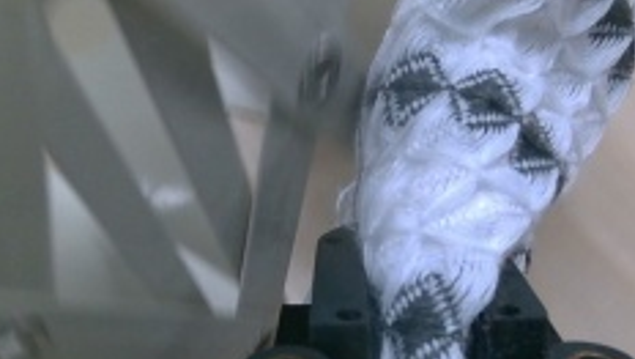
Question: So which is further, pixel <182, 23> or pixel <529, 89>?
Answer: Pixel <529, 89>.

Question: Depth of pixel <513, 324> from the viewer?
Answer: 2.9 in.

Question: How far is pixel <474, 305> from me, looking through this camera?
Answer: 3.1 in.

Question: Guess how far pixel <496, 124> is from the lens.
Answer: 3.3 in.

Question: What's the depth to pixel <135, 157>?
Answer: 2.9 in.

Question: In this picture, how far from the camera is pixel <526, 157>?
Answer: 3.4 in.

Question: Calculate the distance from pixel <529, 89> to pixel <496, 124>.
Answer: 0.3 in.

